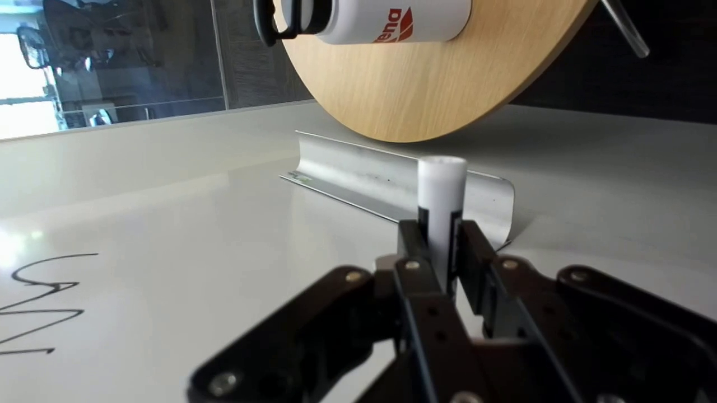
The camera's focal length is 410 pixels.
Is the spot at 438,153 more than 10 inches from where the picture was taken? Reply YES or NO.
YES.
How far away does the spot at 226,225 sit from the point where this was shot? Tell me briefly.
I'd say 15.3 inches.
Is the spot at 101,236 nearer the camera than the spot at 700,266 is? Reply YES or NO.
NO.
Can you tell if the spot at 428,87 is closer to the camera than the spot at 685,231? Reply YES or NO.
NO.
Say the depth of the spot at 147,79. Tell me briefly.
That's 83.9 inches.
